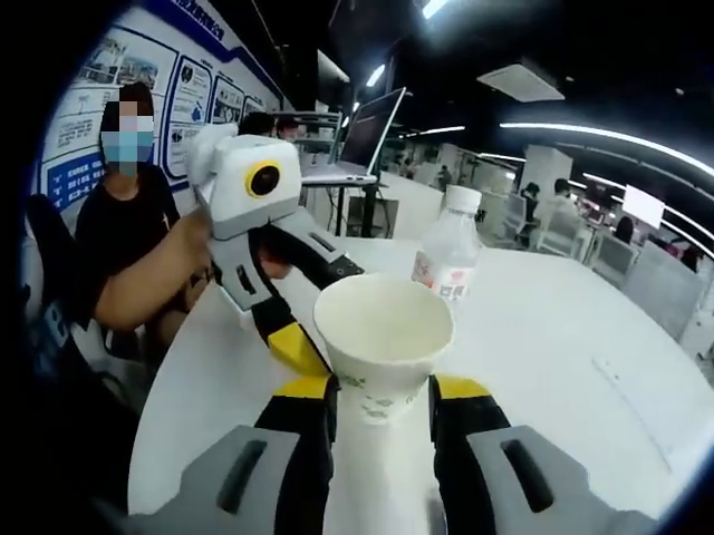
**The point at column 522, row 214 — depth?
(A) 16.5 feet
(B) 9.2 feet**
(B)

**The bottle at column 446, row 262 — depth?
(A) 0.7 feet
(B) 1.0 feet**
(A)

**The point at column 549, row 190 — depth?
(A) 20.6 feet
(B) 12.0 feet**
(B)

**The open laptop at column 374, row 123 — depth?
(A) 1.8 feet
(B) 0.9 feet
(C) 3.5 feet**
(A)

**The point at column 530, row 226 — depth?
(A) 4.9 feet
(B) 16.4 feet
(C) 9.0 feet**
(C)

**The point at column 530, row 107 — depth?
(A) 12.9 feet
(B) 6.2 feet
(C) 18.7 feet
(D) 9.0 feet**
(D)

